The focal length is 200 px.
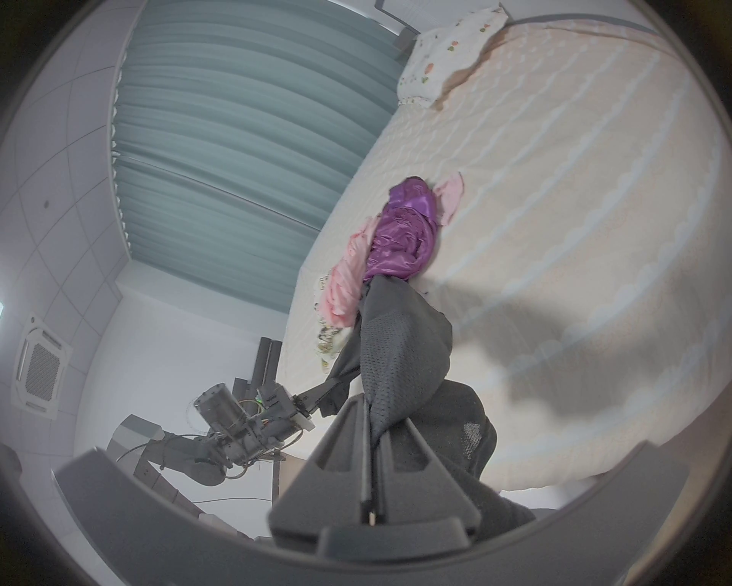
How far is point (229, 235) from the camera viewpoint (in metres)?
1.827

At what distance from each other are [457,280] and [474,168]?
0.673 feet

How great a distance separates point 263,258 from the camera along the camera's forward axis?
6.943 feet

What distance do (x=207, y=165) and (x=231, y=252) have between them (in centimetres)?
102.1

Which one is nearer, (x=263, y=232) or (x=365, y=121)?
(x=365, y=121)

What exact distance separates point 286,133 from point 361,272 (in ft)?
4.957

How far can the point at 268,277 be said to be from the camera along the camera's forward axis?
2368mm

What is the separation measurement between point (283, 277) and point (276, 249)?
458mm

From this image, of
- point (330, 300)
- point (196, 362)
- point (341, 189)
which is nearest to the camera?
point (330, 300)

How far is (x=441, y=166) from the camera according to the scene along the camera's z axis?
35.8cm

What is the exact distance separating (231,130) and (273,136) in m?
0.350

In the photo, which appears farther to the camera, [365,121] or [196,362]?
[196,362]

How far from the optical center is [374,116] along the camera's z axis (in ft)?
3.699

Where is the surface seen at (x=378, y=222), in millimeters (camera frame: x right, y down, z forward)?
(28, -154, 416)

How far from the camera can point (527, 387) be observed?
0.139 metres

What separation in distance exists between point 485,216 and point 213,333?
329.8 centimetres

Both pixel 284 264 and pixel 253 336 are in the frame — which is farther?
pixel 253 336

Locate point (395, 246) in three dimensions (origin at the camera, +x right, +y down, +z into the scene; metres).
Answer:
(0.056, -0.085, 0.351)

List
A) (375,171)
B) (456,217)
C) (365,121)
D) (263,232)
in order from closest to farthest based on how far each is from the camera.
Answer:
(456,217)
(375,171)
(365,121)
(263,232)

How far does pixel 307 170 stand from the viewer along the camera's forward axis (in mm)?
1416

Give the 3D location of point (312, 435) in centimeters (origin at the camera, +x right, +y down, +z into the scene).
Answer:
(-14.8, 40.2, 47.7)

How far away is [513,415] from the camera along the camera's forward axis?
0.456ft

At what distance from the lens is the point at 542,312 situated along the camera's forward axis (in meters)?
0.149
